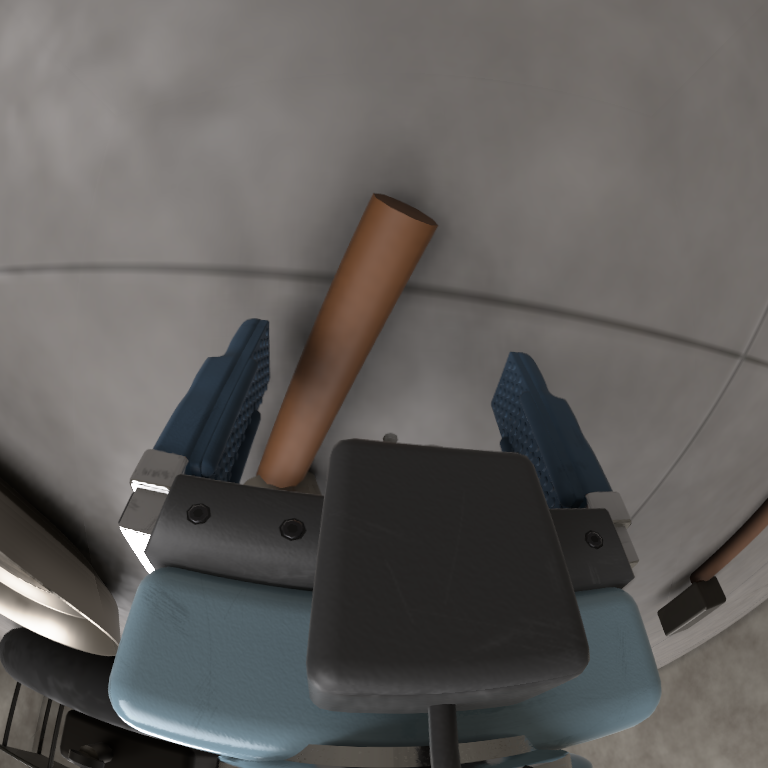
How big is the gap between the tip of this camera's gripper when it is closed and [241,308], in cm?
6.9

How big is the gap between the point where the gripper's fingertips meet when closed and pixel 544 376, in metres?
0.089

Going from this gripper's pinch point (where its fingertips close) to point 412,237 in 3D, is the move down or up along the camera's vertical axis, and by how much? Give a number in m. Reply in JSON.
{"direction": "up", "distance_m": 0.041}

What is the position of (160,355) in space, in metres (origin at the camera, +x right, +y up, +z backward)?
(-0.112, 0.014, -0.176)

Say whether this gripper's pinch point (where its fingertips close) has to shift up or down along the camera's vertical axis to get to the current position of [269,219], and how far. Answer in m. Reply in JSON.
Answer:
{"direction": "up", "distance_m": 0.057}

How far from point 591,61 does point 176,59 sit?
16.0 cm

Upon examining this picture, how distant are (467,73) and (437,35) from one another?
0.018 m

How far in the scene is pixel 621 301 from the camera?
0.168m

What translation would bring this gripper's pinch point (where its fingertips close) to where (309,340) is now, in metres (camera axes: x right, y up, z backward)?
(-0.032, 0.010, -0.002)

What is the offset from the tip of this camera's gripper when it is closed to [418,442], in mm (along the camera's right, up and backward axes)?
(18, -40, -59)

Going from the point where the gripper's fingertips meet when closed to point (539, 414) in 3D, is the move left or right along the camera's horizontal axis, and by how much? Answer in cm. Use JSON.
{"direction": "right", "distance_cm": 4.9}

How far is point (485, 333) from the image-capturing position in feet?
0.583

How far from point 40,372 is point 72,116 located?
150 mm

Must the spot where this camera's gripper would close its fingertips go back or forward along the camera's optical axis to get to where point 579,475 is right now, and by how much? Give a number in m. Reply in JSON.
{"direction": "back", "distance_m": 0.058}

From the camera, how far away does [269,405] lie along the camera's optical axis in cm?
19.8

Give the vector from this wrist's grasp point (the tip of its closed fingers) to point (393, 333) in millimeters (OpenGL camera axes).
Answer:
(3, 15, -18)

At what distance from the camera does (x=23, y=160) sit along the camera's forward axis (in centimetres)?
10.8

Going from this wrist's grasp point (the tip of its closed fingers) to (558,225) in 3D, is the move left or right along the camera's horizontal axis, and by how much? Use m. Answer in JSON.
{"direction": "right", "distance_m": 0.072}

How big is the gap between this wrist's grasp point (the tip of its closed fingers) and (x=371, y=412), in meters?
0.051

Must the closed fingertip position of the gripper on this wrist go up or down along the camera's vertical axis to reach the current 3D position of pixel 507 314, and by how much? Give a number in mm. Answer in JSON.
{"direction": "up", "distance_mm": 24}
